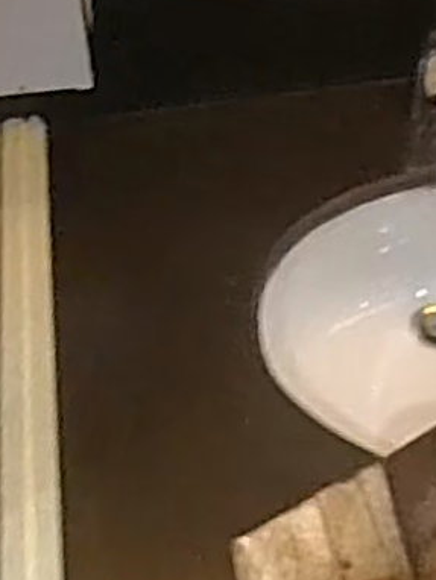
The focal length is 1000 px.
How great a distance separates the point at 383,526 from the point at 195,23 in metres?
0.84

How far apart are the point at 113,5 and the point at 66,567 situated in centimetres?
54.2

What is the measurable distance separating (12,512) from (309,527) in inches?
21.72

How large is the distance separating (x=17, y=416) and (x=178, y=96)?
1.289 feet

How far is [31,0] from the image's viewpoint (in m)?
0.77

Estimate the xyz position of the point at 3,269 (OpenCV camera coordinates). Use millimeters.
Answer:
(-197, -19, 906)

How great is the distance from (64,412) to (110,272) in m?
0.18

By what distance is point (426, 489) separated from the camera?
0.23 m

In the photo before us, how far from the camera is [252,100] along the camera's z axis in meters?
1.04

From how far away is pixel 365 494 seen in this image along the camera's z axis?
238 millimetres

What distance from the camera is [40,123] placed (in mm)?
1008

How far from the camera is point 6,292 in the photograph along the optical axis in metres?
0.89

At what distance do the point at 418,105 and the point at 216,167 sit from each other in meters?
0.22

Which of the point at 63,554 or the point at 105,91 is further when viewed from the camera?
the point at 105,91

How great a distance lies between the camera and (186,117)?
3.378ft

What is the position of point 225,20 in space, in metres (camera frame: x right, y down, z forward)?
(0.008, -0.279, 1.016)

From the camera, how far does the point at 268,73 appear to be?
1.04 metres

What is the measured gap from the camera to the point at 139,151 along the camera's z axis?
101.7 centimetres

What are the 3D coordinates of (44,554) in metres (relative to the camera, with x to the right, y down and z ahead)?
(-0.128, 0.194, 0.738)
